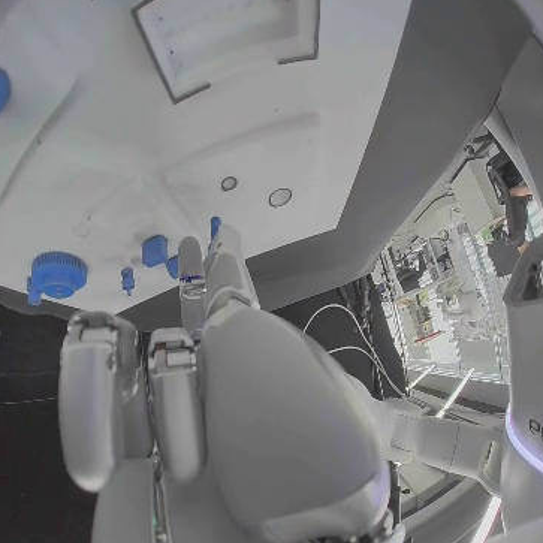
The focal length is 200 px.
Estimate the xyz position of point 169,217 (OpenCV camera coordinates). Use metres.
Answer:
(-0.086, -0.039, 0.158)

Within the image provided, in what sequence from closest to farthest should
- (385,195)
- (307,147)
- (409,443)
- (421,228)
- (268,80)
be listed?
(268,80) < (307,147) < (385,195) < (409,443) < (421,228)

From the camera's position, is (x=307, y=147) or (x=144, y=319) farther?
(x=144, y=319)

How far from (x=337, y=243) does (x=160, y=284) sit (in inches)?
11.62

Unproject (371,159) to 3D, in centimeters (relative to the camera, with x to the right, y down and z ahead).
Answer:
(10.1, -9.4, 18.2)

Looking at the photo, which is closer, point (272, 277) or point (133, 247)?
point (133, 247)

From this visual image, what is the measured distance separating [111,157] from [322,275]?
47.9 centimetres

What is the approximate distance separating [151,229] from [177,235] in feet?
0.086

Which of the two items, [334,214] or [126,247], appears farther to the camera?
[334,214]

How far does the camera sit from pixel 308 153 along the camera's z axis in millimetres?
152

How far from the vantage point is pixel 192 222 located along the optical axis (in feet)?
0.570

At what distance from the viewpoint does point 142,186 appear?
0.402 ft

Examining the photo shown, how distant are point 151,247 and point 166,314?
273 mm

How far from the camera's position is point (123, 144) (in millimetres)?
93

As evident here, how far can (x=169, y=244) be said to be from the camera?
18.6 centimetres

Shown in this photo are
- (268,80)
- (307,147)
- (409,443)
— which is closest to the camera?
(268,80)

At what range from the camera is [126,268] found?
180mm

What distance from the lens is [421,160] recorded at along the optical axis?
199 mm

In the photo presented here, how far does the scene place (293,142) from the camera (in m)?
0.139

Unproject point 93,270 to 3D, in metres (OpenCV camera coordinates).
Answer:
(-0.196, -0.008, 0.171)

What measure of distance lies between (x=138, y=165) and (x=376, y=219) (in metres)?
0.329

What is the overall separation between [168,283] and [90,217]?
0.524ft

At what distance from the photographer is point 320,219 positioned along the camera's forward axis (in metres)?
0.255
